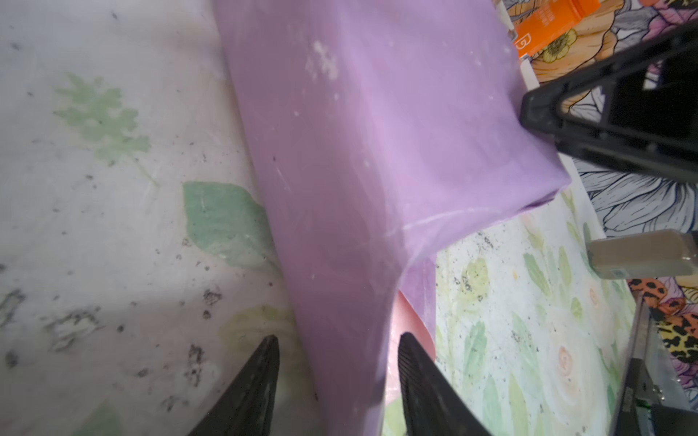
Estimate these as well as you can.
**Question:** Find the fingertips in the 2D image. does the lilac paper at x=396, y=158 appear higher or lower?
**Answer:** higher

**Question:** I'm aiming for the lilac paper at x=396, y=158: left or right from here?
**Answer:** right

